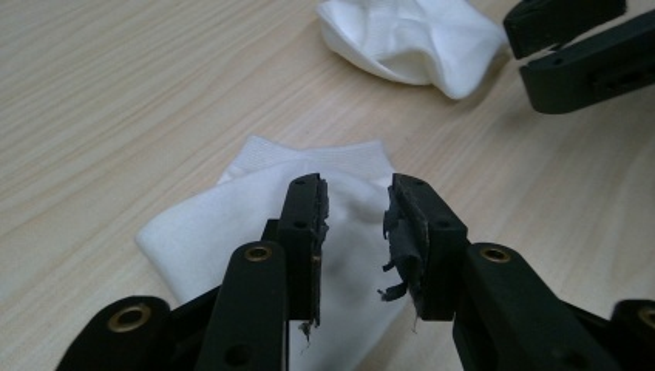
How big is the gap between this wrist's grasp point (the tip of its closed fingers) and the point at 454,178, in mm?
61

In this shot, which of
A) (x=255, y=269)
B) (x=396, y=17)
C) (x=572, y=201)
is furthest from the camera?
(x=396, y=17)

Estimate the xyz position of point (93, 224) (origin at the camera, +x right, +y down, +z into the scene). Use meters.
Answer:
(-0.096, 0.016, 0.137)

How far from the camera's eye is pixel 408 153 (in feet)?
0.515

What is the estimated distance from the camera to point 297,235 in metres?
0.071

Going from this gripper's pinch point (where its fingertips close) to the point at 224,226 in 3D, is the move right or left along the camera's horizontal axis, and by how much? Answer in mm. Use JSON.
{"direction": "left", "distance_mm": 44}

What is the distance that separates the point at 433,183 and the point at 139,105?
0.491ft

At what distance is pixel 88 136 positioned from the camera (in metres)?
0.160

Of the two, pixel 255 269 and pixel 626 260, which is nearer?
pixel 255 269

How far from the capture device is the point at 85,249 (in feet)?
0.432

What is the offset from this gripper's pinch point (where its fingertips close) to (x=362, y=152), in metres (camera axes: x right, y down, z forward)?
(0.006, -0.023, 0.043)

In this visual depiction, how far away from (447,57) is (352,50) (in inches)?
2.01

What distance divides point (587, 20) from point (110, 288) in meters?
0.218

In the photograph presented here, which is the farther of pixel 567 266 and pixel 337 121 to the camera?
pixel 337 121

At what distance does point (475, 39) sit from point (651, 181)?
0.346 feet

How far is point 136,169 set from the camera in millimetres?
151

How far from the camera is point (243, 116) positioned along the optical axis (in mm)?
167

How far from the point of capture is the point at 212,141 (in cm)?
15.9

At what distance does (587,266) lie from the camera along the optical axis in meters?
0.131

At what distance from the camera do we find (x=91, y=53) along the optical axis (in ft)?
0.621

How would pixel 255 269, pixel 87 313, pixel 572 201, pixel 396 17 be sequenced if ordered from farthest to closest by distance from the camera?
pixel 396 17 → pixel 572 201 → pixel 87 313 → pixel 255 269

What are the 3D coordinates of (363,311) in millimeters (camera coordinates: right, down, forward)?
(12, 41, 108)

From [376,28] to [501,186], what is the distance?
99mm

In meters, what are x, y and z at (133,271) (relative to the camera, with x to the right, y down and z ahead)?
(-0.074, 0.033, 0.128)

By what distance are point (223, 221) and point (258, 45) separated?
124 mm

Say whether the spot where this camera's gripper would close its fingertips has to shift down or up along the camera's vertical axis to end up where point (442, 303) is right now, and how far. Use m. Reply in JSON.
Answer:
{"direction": "down", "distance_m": 0.018}

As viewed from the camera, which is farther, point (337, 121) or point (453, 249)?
point (337, 121)
